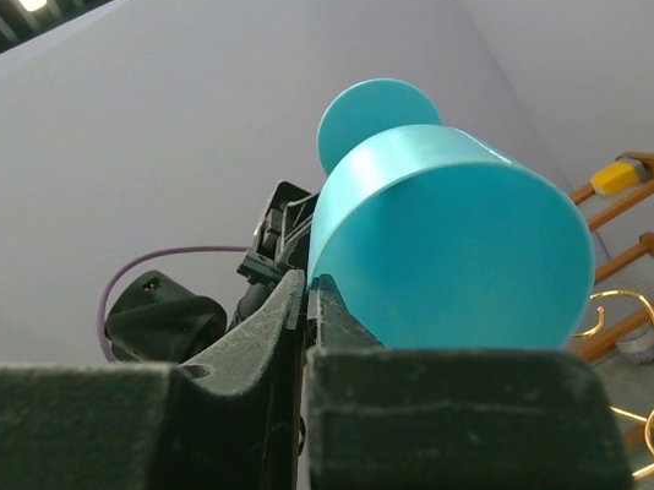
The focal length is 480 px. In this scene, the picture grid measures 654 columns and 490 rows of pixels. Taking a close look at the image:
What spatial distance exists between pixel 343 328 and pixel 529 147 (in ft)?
2.812

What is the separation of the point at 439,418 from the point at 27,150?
826 mm

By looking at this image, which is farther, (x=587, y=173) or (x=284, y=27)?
(x=587, y=173)

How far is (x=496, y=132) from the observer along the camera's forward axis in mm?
838

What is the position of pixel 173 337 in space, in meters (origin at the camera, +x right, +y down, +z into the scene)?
(-0.100, 0.060, 0.317)

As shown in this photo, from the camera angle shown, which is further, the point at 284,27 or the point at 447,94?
the point at 447,94

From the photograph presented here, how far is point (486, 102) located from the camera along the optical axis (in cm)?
82.8

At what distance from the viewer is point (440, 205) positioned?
178 millimetres

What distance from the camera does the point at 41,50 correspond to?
2.276 ft

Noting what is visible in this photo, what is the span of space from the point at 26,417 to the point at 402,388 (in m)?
0.025

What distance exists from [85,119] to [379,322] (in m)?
0.696

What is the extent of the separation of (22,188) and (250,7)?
441 mm

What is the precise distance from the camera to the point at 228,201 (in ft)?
2.514

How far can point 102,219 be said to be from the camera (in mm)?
736

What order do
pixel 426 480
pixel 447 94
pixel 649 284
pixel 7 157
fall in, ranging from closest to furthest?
pixel 426 480, pixel 649 284, pixel 7 157, pixel 447 94

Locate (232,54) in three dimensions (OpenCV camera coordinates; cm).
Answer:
(-14.9, -29.9, 74.2)

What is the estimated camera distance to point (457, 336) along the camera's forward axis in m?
0.170

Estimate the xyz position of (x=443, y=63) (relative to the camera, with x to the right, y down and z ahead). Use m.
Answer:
(0.200, -0.311, 0.806)

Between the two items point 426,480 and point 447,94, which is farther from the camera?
point 447,94

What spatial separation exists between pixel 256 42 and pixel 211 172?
0.714ft

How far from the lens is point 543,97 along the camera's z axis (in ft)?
2.574

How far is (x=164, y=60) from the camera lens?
2.381 ft

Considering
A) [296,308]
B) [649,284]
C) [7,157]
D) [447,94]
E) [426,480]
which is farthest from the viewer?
[447,94]
